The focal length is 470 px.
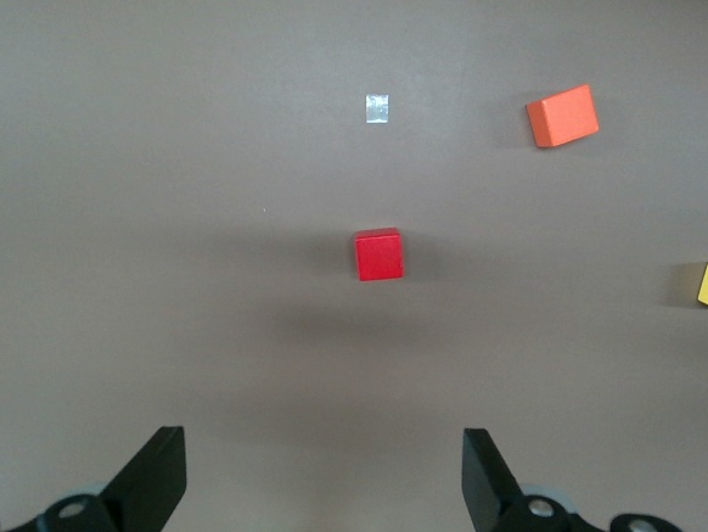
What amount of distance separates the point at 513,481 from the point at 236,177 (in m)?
0.487

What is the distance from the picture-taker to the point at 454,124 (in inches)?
20.63

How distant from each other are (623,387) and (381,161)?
41.8cm

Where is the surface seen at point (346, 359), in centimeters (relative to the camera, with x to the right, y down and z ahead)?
(-1.0, 11.8, 59.5)

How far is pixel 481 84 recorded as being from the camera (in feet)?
1.683

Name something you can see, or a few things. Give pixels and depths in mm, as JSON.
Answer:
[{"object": "red block", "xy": [377, 253], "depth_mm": 516}, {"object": "orange cube", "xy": [563, 117], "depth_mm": 473}]

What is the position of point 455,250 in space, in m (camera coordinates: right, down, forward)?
(0.120, -0.019, 0.559)

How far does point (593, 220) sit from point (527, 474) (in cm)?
34.3

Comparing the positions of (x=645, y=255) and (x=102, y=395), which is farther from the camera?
(x=102, y=395)

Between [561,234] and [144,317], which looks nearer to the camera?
[561,234]

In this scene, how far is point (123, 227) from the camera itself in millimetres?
562

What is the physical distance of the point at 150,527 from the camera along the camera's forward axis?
0.123 metres

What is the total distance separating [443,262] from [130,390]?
434 mm

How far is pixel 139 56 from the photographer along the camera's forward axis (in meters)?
0.515

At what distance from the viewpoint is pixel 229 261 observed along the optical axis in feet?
1.867

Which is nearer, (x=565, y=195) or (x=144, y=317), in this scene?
(x=565, y=195)

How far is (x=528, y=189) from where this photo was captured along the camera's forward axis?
539 mm

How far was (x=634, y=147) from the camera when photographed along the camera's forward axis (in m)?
0.524
